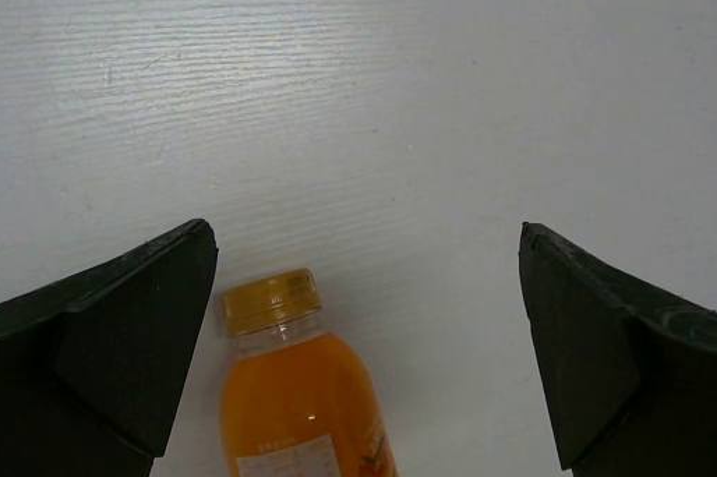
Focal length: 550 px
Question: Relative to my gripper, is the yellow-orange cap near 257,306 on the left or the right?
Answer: Left!

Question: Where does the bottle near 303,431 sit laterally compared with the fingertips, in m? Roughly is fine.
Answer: My estimate is 0.02 meters left.

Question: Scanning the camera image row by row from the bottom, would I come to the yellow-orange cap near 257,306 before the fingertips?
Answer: Yes.

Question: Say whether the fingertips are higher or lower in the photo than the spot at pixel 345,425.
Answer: In the photo, the fingertips appear higher than the spot at pixel 345,425.

